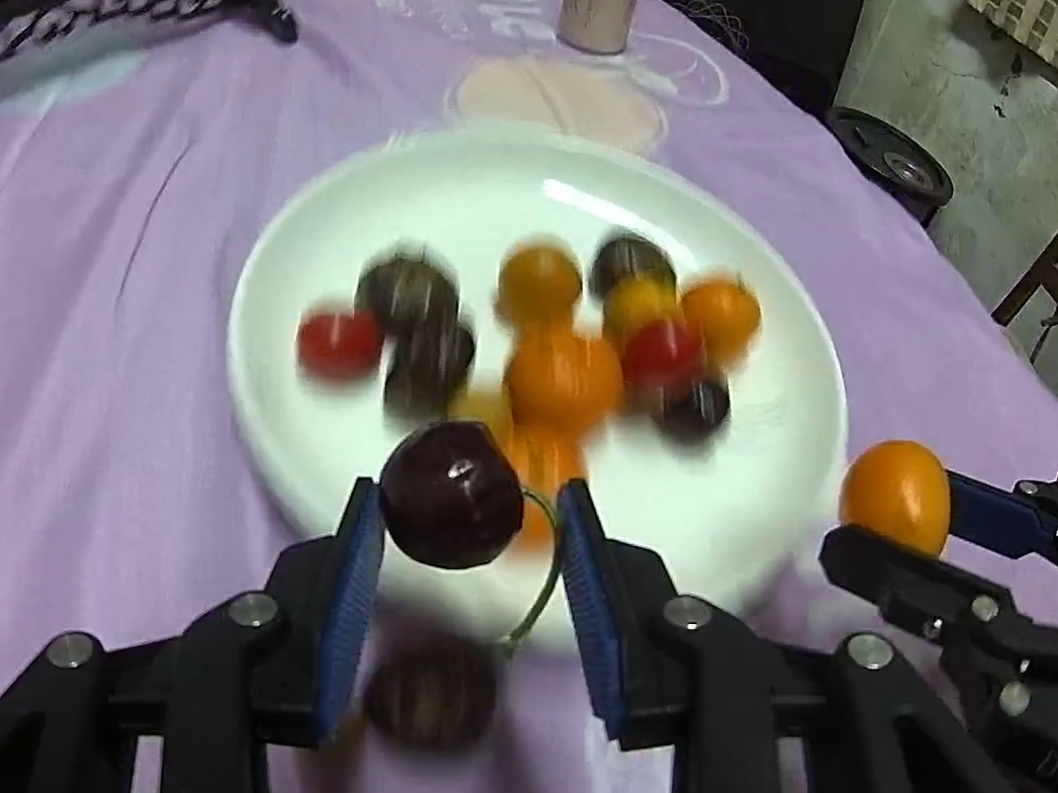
Does the dark purple fruit at (x=689, y=417) fail to be farther from the camera than the dark cherry at (x=447, y=490)?
Answer: No
From the viewpoint of someone standing in front of the camera but facing away from the lens, on which side, left or right, does the dark cherry at (x=447, y=490) sit relative to the dark purple fruit at (x=689, y=417)?
Answer: Left
When the dark cherry at (x=447, y=490) is pulled away from the dark purple fruit at (x=689, y=417), which side of the dark cherry at (x=447, y=490) goes first, left or right?
Answer: Left
The white plate at (x=722, y=513) never gets reached by a sideways scan starting at the image centre if the scan goes which way, left or right?
Answer: Left
